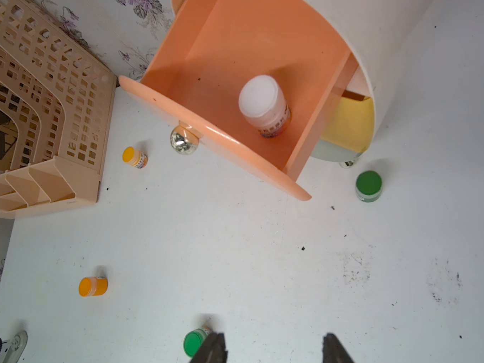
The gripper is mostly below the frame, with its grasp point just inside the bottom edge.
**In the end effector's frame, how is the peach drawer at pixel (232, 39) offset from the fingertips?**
Left by 3.8 centimetres, up by 12.4 centimetres, forward by 23.0 centimetres.

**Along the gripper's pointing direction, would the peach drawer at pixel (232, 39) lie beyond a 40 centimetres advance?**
No.

